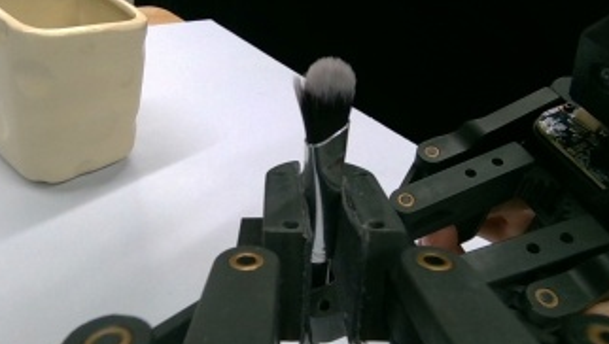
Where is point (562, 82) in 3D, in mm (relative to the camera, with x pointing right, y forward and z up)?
(93, 156, 33)

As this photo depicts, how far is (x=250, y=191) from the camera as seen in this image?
31.6 cm

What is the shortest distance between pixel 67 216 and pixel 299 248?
216 mm

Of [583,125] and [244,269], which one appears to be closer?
[244,269]

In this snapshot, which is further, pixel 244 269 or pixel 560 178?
pixel 560 178

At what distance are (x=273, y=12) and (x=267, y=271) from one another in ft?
3.537

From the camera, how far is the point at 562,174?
13.7 cm

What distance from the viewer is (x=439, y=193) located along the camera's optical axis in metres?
0.138

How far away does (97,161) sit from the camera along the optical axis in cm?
26.5

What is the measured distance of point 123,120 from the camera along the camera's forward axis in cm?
26.1

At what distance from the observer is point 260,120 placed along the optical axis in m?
0.406

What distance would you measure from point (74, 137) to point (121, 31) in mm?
70

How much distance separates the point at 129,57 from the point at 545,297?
23.1 cm

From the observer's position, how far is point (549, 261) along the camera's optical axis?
117mm

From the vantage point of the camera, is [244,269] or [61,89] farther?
[61,89]

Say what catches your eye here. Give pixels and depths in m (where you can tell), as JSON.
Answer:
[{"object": "cup", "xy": [52, 68], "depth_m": 0.201}, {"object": "makeup brush", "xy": [326, 125]}]

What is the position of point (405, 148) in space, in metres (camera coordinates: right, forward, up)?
(0.111, 0.464, 0.026)

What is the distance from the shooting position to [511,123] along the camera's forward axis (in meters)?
0.150
